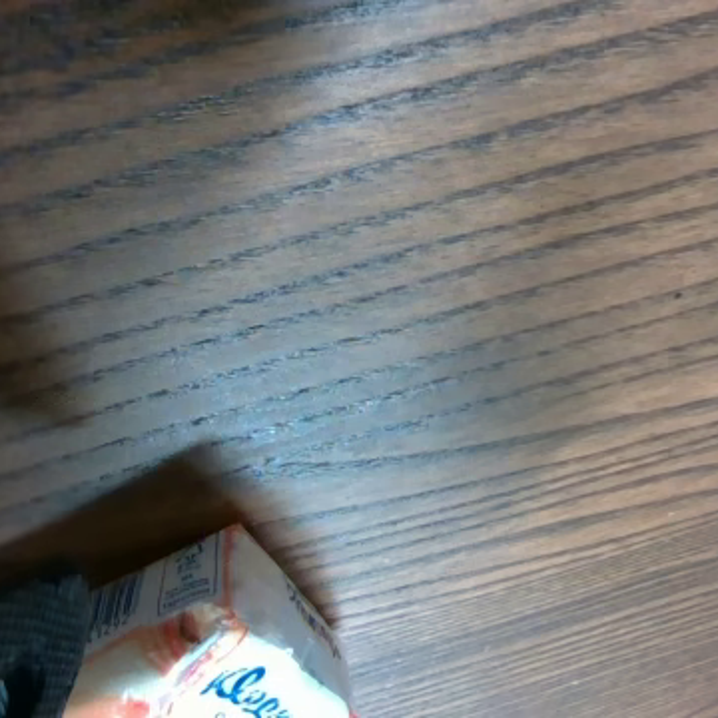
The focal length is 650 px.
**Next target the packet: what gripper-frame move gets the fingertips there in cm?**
3.3 cm to the left, then 1.9 cm down, then 0.5 cm forward

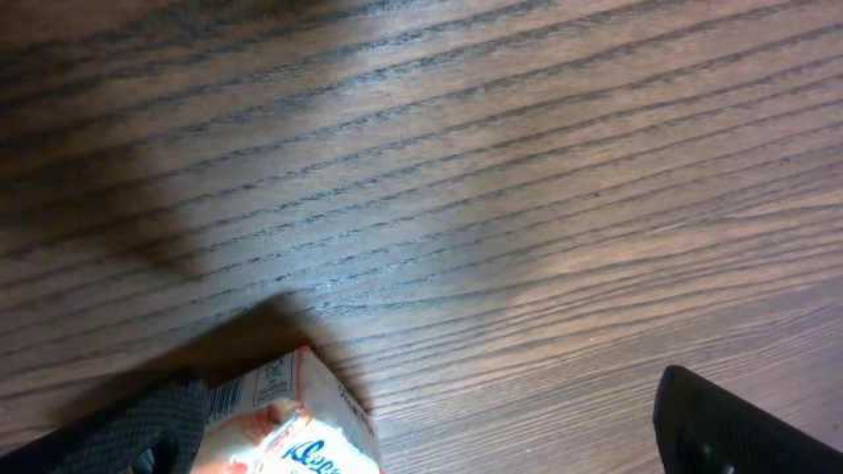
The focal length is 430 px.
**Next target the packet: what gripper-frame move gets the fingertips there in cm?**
3.4 cm to the left, then 1.9 cm down, then 0.5 cm forward

